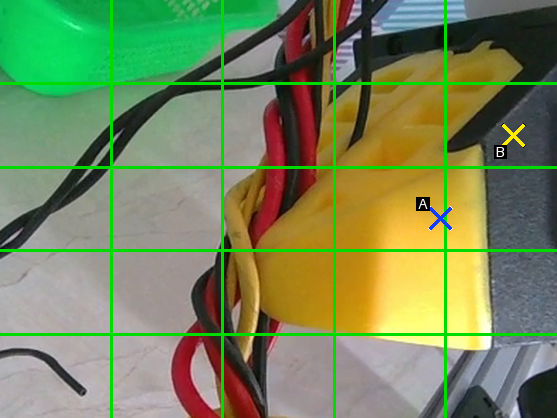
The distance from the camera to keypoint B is 9 centimetres.
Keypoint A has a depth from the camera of 8 centimetres.
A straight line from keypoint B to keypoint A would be 2 centimetres long.
